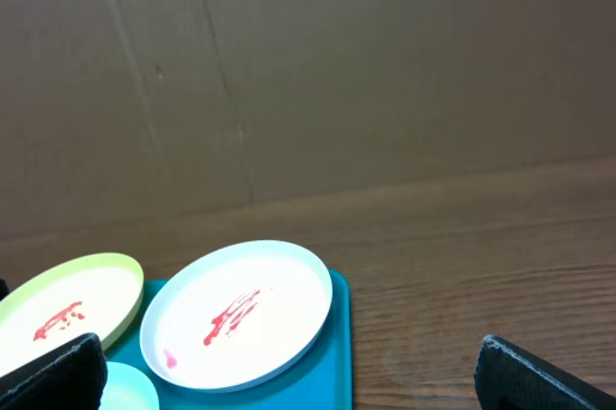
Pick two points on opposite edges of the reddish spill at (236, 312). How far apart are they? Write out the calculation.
Physical span ≈ 7.3 cm
Opposite edges: (203, 343), (259, 292)
Span in the image = √((259 - 203)² + (343 - 292)²) = 76 px
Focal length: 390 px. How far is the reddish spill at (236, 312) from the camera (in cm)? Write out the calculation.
Depth = focal length · physical span / span in the image = 390 · 7.3 / 76 = 37.5 cm
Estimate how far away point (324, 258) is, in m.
0.459
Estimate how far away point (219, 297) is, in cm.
40.4
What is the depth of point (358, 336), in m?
0.339
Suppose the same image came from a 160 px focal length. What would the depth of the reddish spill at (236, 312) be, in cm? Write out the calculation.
Depth = focal length · physical span / span in the image = 160 · 7.3 / 76 = 15.4 cm
